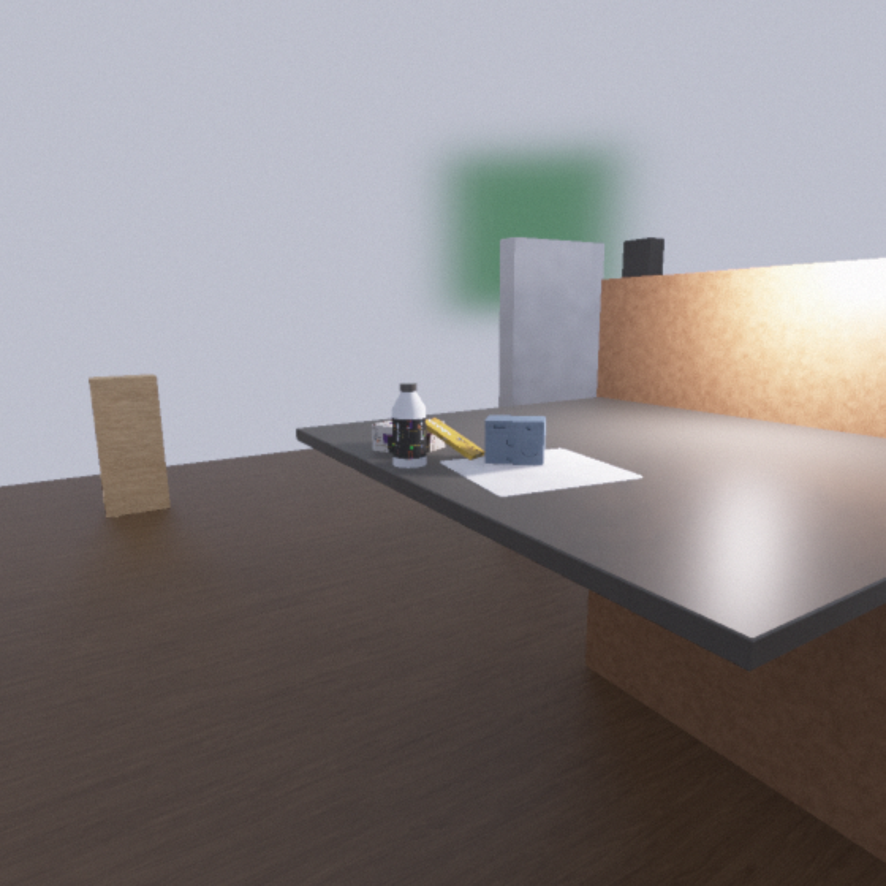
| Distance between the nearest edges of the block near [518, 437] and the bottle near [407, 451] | 100 millimeters |
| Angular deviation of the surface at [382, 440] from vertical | 0° |
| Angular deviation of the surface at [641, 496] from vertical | 90° |
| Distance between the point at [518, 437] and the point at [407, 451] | 189 millimeters |
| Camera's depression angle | 12° |
